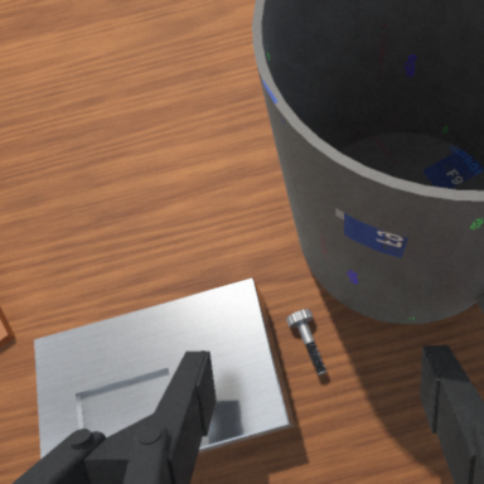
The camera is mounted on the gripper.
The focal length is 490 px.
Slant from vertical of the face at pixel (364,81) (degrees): 1
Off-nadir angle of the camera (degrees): 24
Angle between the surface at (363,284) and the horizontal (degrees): 89
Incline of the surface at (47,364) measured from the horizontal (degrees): 0
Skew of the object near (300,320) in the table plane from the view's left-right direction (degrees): 71
